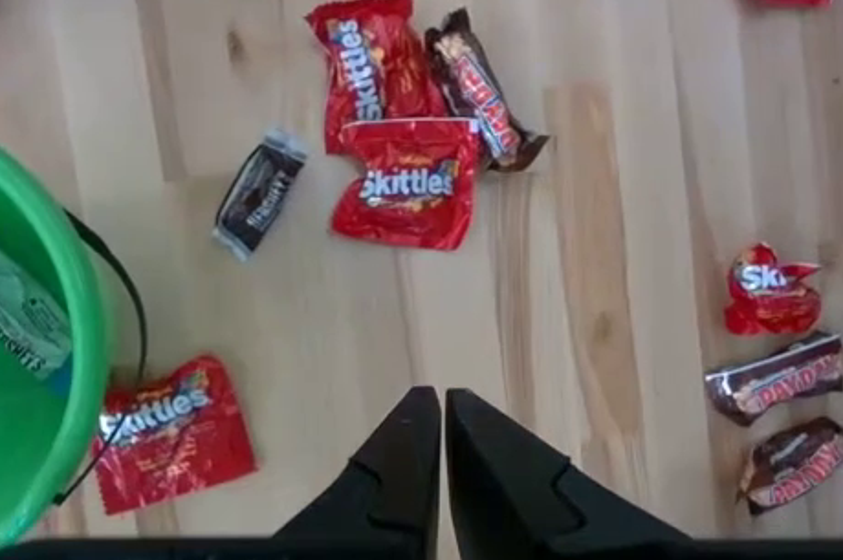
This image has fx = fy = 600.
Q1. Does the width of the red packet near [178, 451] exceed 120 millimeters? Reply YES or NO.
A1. NO

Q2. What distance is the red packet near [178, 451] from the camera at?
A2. 32.2 centimeters

